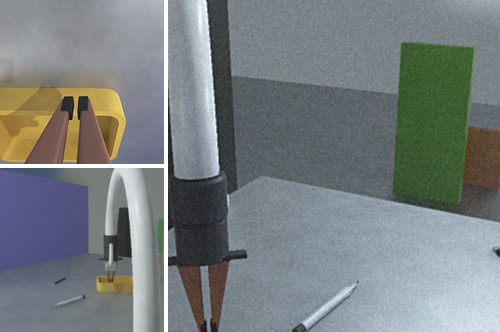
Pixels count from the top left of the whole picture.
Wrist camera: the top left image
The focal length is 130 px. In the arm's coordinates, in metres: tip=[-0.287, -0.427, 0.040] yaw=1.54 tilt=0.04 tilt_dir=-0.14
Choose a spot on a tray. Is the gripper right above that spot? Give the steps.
Tray: pixel (27, 129)
Going straight down, the gripper lands at: (80, 67)
Gap right in the picture ≈ -0.088 m
Gap up in the picture ≈ -0.109 m
Picture right, in the arm's axes = (cos(yaw), sin(yaw)) = (cos(1.54), sin(1.54)) = (0.031, 1.000)
Picture up, in the arm's axes = (-sin(yaw), cos(yaw)) = (-1.000, 0.031)
Move = gap right · picture right + gap up · picture up = -0.088 · (0.031, 1.000) + (-0.109) · (-1.000, 0.031) = (0.106, -0.091) m
Goal = tip + move = (-0.287, -0.427) + (0.106, -0.091) = (-0.181, -0.518) m
Length of the move = √(0.106² + (-0.091)²) = 0.140 m
Lined up (within 0.02 m)? 0.140 ≥ 0.02, so no
